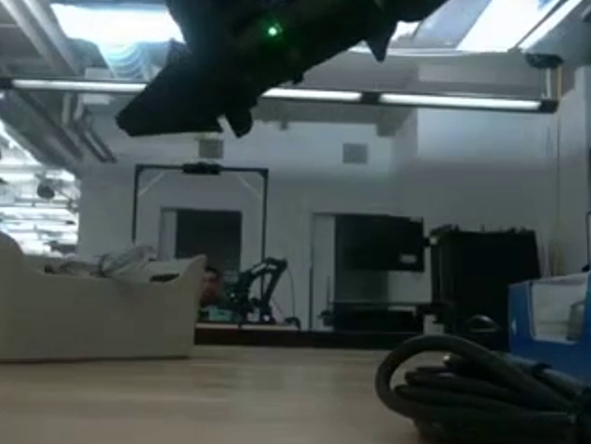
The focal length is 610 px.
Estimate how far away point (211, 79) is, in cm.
39.9
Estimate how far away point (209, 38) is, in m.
0.387
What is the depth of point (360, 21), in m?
0.457
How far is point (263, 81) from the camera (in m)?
0.465
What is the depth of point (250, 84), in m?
0.454
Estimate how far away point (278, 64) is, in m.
0.459
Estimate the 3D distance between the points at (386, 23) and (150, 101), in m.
0.187
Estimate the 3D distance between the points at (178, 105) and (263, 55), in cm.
7.4
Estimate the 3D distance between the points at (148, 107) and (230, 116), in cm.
12.0
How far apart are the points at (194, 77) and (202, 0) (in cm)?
5.8
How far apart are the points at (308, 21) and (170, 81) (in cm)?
11.2
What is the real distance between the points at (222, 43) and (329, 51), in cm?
11.5
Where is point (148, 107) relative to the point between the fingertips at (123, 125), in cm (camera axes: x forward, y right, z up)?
-2.3, 2.3, 0.9
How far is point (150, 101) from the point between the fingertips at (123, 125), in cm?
3.7
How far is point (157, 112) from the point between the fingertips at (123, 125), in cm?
4.0
